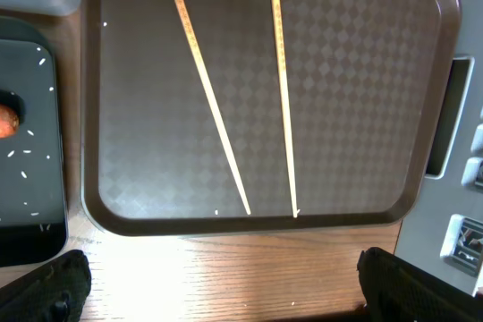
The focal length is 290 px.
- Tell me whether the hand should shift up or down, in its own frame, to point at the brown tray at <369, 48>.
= up
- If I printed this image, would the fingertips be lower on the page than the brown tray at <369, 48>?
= yes
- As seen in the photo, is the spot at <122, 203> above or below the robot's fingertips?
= above
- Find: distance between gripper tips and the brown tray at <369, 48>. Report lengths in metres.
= 0.327
